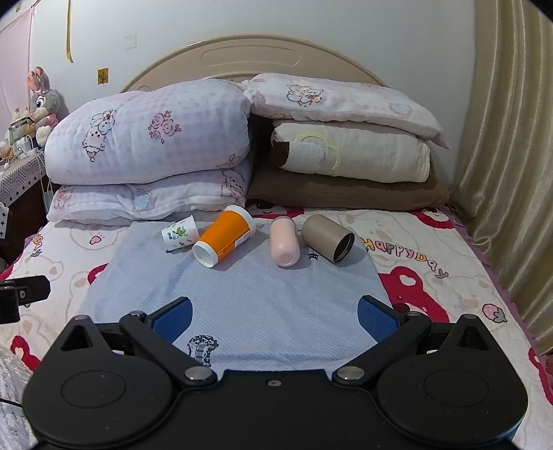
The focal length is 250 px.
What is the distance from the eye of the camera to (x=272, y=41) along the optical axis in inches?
31.33

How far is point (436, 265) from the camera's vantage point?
565 millimetres

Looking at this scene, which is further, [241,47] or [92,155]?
[241,47]

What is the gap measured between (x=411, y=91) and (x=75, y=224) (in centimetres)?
142.5

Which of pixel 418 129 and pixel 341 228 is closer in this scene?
pixel 341 228

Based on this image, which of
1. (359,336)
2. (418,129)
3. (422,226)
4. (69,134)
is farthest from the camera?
(422,226)

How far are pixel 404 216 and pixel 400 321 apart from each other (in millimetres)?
729

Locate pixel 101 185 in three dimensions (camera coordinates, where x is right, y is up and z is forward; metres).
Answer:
(-0.482, 0.160, 0.599)

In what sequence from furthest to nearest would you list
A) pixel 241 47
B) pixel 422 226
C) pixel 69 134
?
pixel 241 47 → pixel 422 226 → pixel 69 134

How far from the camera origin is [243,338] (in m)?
0.396

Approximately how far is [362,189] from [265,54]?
2.189ft

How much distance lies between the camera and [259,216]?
2.355ft

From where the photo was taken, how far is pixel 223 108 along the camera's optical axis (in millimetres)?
517

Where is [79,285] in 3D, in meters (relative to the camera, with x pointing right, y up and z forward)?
(-0.455, -0.102, 0.476)

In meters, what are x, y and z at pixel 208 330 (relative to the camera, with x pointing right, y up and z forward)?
(-0.108, -0.148, 0.404)

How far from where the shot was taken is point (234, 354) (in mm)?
368

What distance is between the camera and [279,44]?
0.802 m

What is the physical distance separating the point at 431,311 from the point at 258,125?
661 millimetres

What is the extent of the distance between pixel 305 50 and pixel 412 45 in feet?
1.657

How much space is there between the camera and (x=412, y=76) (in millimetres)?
853

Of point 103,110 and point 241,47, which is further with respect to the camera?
point 241,47

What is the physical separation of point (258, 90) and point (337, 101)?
8.51 inches

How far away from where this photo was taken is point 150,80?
869 millimetres
